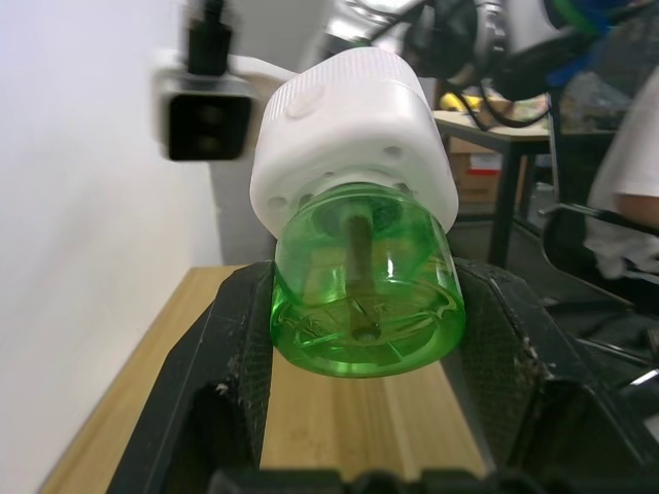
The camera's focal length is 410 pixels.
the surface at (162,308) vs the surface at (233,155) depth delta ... 11.1 inches.
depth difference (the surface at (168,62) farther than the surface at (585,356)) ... 4.4 inches.
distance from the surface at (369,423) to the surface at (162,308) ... 11.6 inches.
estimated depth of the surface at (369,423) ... 11.9 inches.
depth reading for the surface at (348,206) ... 3.6 inches.
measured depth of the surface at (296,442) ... 11.5 inches.
